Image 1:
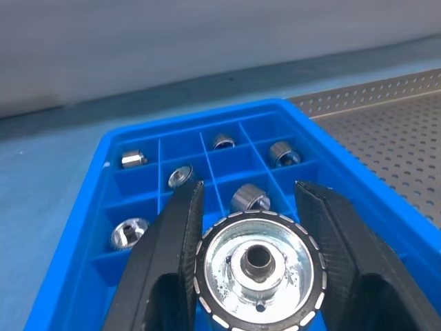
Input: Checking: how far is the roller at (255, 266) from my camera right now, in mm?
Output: 70 millimeters
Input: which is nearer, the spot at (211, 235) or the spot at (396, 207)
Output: the spot at (211, 235)
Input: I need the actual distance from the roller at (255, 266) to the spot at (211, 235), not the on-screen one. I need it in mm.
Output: 17 millimeters
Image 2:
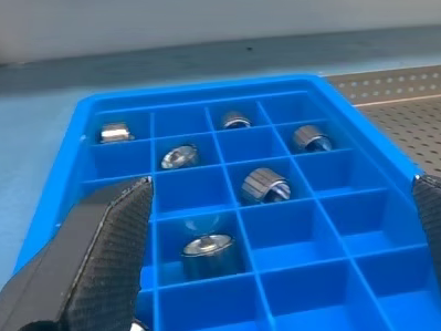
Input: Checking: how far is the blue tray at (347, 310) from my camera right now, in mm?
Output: 234 millimeters
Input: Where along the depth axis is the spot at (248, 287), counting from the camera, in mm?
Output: 228 millimeters
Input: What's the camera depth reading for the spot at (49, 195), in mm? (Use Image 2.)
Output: 272 millimeters
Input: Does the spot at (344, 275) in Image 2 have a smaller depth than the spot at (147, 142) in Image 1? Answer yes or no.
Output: yes
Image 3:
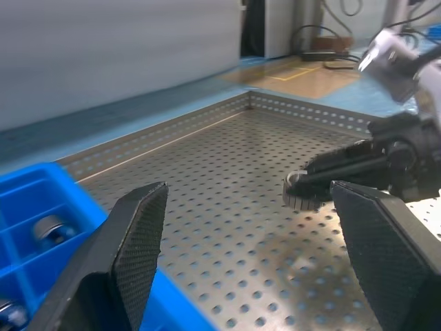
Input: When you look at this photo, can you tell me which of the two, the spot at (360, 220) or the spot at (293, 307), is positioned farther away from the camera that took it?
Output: the spot at (293, 307)
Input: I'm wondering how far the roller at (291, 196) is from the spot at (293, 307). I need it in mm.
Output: 99 millimeters
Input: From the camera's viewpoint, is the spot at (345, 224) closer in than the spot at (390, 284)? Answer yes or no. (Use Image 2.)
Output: no
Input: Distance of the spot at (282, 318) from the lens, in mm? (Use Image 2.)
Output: 238 millimeters
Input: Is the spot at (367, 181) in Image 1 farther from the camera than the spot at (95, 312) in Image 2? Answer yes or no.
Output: yes
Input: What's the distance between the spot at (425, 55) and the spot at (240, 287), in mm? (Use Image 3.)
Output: 224 millimeters
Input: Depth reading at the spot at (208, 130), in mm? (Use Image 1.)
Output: 341 millimeters
